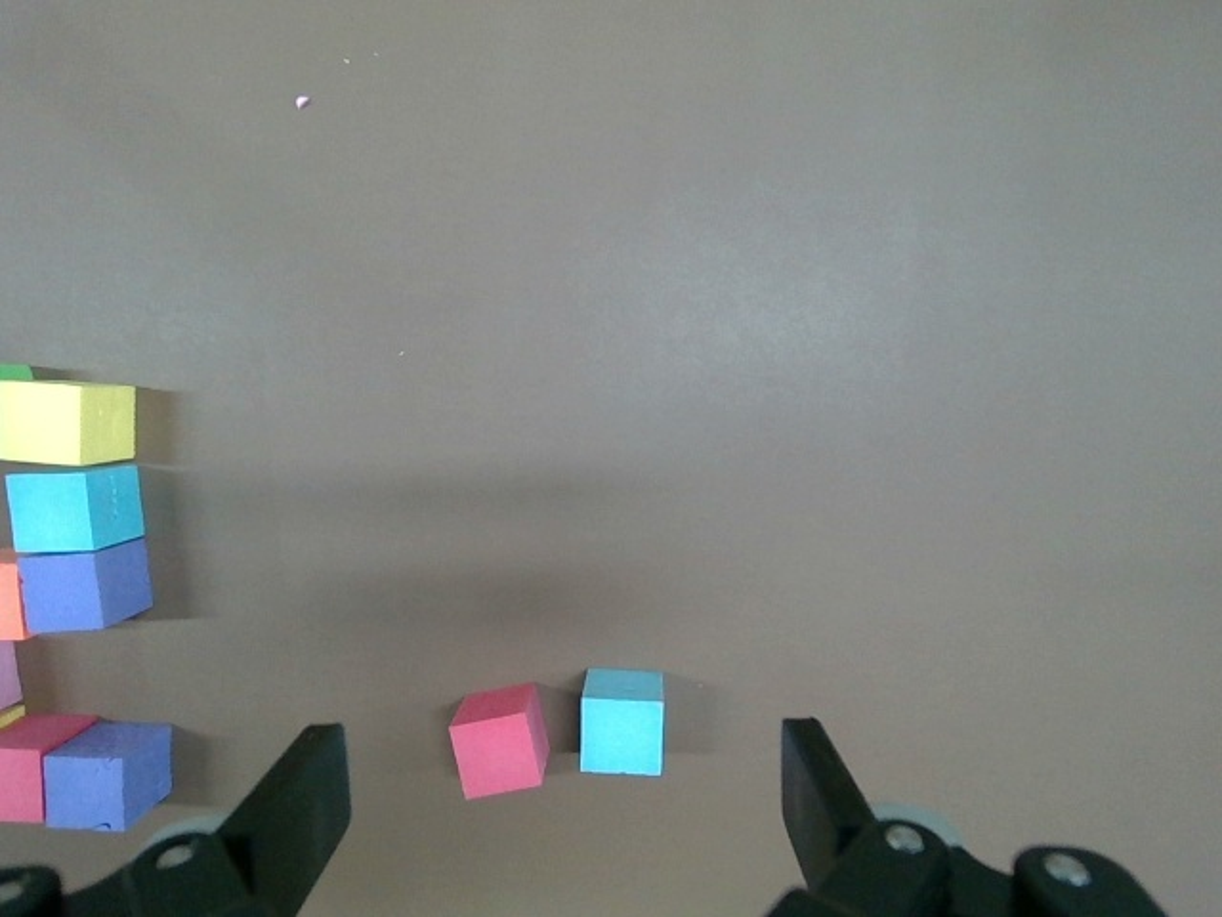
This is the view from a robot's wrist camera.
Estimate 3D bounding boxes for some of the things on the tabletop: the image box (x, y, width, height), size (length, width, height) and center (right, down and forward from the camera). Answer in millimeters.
- pink cube: [449, 684, 101, 116], [69, 69, 57], [-82, 215, 580] mm

